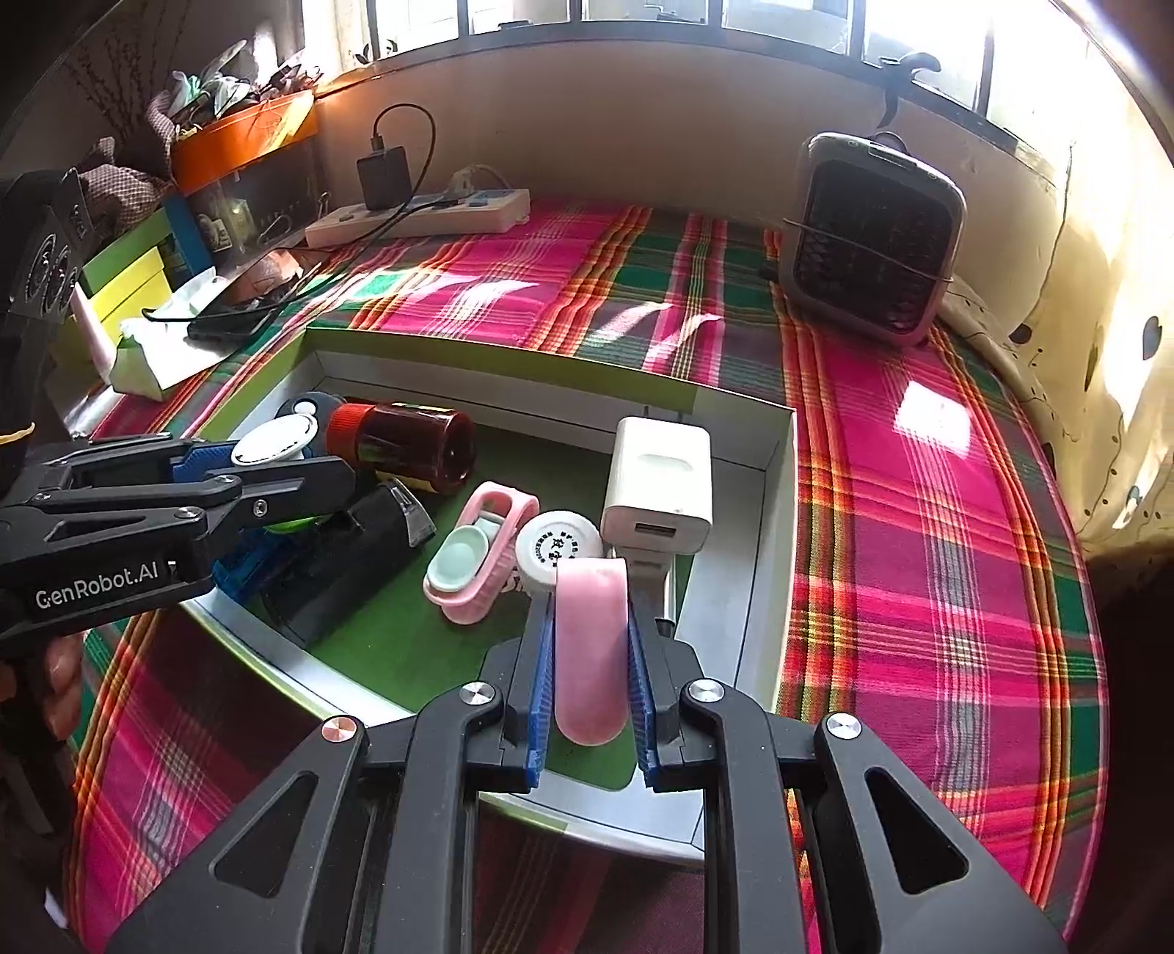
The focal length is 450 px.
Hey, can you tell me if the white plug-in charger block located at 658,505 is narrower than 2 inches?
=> yes
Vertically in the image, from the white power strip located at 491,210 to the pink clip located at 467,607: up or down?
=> down
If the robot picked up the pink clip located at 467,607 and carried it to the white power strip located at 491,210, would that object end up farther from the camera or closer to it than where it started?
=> farther
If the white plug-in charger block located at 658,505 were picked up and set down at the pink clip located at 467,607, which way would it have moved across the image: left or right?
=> left
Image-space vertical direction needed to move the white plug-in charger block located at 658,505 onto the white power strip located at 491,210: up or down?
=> up
